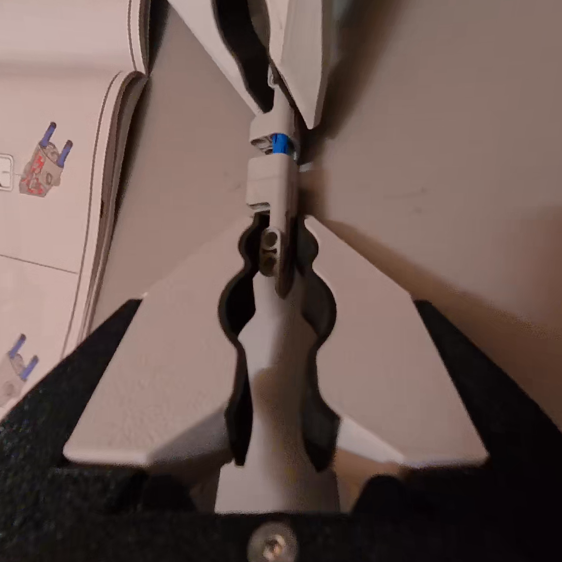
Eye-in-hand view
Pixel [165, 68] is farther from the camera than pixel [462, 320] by four centimetres.
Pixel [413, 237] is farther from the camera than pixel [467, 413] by seven centimetres.
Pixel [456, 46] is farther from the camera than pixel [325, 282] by four centimetres.
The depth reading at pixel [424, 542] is five centimetres.
